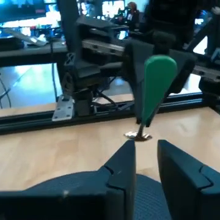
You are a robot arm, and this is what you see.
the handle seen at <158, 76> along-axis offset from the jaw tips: 2 cm.
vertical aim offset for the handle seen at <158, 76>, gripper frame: 4 cm up.
